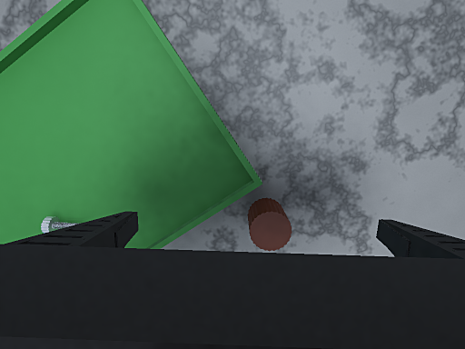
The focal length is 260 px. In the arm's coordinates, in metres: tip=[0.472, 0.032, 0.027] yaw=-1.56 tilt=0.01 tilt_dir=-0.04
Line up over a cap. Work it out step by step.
Cap: pixel (269, 224)
Going straight down, the gripper lands at: (250, 190)
Offset right in the picture ≈ 0.011 m
Offset up in the picture ≈ -0.017 m
Picture right, in the arm's axes = (cos(yaw), sin(yaw)) = (cos(-1.56), sin(-1.56)) = (0.011, -1.000)
Picture up, in the arm's axes = (-sin(yaw), cos(yaw)) = (1.000, 0.011)
Move = offset right * picture right + offset up * picture up = 0.011 * (0.011, -1.000) + (-0.017) * (1.000, 0.011) = (-0.017, -0.011) m
New position = tip + move = (0.472, 0.032) + (-0.017, -0.011) = (0.455, 0.021) m
Length of the move = sqrt((-0.017)^2 + (-0.011)^2) = 0.02025 m
Already lined up (within 0.02 m)? 0.02025 >= 0.02, so no
